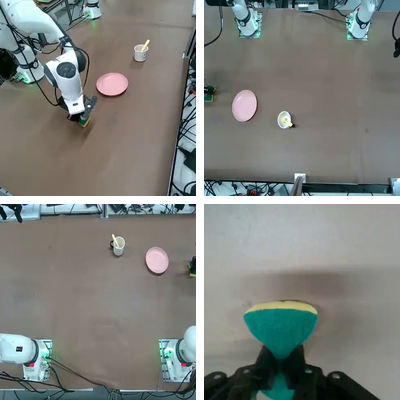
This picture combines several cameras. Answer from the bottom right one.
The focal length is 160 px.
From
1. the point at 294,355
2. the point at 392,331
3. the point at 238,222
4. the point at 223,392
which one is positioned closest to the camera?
the point at 223,392

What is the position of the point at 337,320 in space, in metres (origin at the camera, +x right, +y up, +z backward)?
(0.039, -0.021, -0.179)

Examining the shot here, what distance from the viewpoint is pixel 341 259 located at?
16.3 centimetres

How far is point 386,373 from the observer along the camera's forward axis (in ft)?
0.64

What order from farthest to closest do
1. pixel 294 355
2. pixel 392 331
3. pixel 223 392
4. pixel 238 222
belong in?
pixel 392 331, pixel 238 222, pixel 294 355, pixel 223 392

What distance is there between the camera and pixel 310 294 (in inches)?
6.76

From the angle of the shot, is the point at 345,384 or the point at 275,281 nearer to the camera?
the point at 345,384

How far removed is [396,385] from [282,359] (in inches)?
6.30

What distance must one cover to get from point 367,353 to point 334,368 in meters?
0.04

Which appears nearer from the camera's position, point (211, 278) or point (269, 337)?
point (269, 337)

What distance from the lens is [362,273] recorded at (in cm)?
16.6

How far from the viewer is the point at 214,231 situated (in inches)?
6.13

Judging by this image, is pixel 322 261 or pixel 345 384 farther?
pixel 322 261

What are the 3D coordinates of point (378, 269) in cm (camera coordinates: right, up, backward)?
(7.7, 3.3, -16.5)

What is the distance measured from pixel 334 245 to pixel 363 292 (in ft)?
0.19

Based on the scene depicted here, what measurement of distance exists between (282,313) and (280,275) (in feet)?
0.17

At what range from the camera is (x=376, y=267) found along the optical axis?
16.5 centimetres

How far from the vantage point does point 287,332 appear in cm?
13.2

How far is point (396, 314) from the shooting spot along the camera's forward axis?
177 millimetres

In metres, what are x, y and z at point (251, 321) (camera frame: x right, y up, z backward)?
(-0.044, -0.017, -0.137)

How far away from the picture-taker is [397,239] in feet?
0.52

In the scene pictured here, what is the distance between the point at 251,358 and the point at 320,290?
0.389 ft

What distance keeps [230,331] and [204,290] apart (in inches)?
2.20
